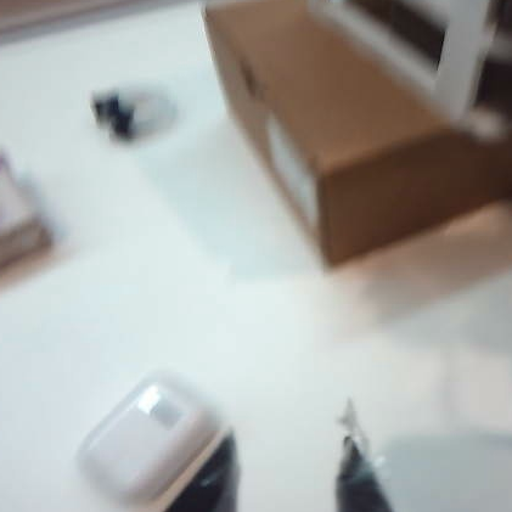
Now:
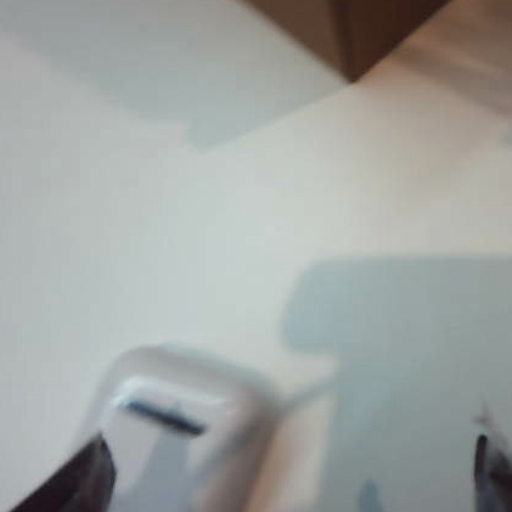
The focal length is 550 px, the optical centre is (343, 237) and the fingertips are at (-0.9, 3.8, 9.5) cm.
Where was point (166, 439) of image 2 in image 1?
[153, 425]
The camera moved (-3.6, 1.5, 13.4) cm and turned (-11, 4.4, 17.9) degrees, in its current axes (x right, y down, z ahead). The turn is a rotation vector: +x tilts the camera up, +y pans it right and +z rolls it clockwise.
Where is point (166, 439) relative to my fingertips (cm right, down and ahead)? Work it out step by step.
Same point in image 1: (153, 425)
Lens distortion: small
Without the rotation = (153, 425) rotated by (11, -4.4, -17.9) degrees = (167, 371)
Shift in y = 371 - 439 = -68 px
Pixels from centre = 371 - 237 = 134 px
Depth = (focal length * move down - pixels from centre * move ahead) / shift = (550 * 1.5 - 134 * 13.4) / (-68) = (825 - 1795.6) / (-68) = -970.6 / (-68) = 14.3 cm
Right of the camera = (x - centre x) * depth / focal length = (166 - 343) * 14.3 / 550 = -4.6 cm
Down from the camera = (y - centre y) * depth / focal length = (439 - 237) * 14.3 / 550 = 5.3 cm
Offset = (right, down, depth) - fingertips = (-4.6, 5.3, 14.3) - (-0.9, 3.8, 9.5) = (-3.7, 1.5, 4.8) cm
Between the fingers? no
